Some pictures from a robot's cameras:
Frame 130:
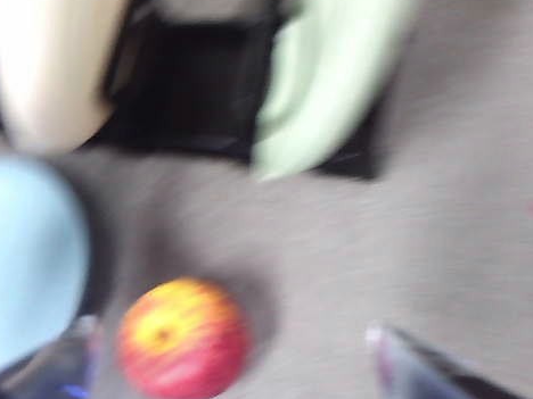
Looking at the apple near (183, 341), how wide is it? Approx. 74 mm.
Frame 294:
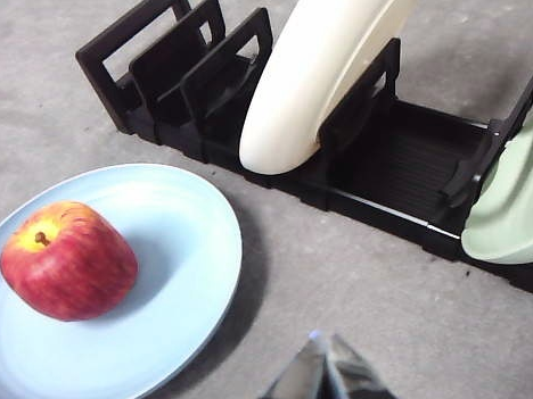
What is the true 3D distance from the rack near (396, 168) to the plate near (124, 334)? Approx. 226 mm.
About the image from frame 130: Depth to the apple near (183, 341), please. Approx. 276 mm.
